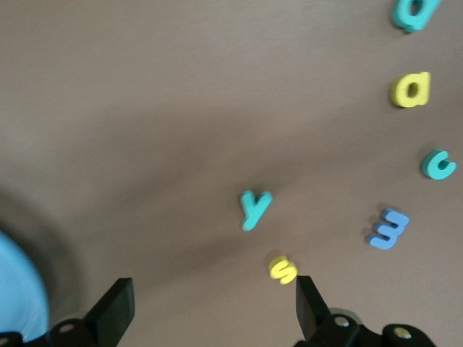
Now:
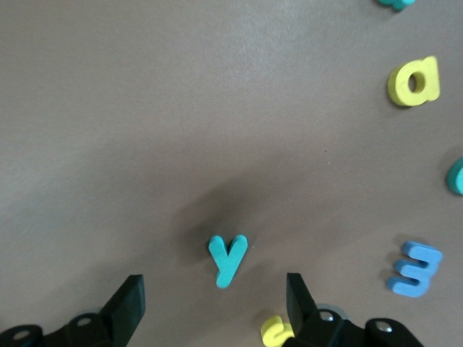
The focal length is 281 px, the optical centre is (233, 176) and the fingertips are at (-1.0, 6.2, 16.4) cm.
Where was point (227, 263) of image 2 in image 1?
[254, 212]
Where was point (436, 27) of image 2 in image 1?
[434, 50]
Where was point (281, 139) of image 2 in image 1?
[305, 122]
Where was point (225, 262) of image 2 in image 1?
[252, 211]
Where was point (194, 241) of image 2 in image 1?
[229, 192]
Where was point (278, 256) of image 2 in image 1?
[291, 210]
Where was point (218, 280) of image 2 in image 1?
[244, 224]
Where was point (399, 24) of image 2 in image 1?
[407, 43]
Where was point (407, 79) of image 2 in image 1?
[405, 87]
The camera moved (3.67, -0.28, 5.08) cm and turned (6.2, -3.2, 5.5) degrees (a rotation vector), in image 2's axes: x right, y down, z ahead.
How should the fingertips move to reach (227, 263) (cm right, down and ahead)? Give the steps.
In image 1: (254, 212)
Lens distortion: small
With the camera's turn undone = (254, 212) rotated by (-6.2, 3.2, -5.5) degrees = (275, 241)
Disparity in x = 275 - 227 = 48 px
Pixels from centre = 275 - 233 = 42 px
Depth = (focal length * move right - pixels from centre * move ahead) / disparity = (281 * 3.67 - 42 * 5.08) / 48 = (1031.27 - 213.36) / 48 = 817.91 / 48 = 17.0 cm
Right of the camera = (x - centre x) * depth / focal length = (227 - 233) * 17.0 / 281 = -0.4 cm
Down from the camera = (y - centre y) * depth / focal length = (263 - 176) * 17.0 / 281 = 5.3 cm
From the fingertips = (right, down, depth) - fingertips = (-0.4, 5.3, 17.0) - (-1.0, 6.2, 16.4) = (0.6, -0.9, 0.6) cm
If I closed now, would that point be between the fingertips? maybe
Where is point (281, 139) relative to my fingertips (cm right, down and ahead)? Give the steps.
In image 1: (305, 122)
Lens distortion: small
With the camera's turn undone = (305, 122) rotated by (-6.2, 3.2, -5.5) degrees = (317, 145)
Disparity in x = 317 - 281 = 36 px
Pixels from centre = 317 - 233 = 84 px
Depth = (focal length * move right - pixels from centre * move ahead) / disparity = (281 * 3.67 - 84 * 5.08) / 36 = (1031.27 - 426.72) / 36 = 604.55 / 36 = 16.8 cm
Right of the camera = (x - centre x) * depth / focal length = (281 - 233) * 16.8 / 281 = 2.9 cm
Down from the camera = (y - centre y) * depth / focal length = (139 - 176) * 16.8 / 281 = -2.2 cm
From the fingertips = (right, down, depth) - fingertips = (2.9, -2.2, 16.8) - (-1.0, 6.2, 16.4) = (3.9, -8.4, 0.4) cm
If I closed now, would that point be between the fingertips? no
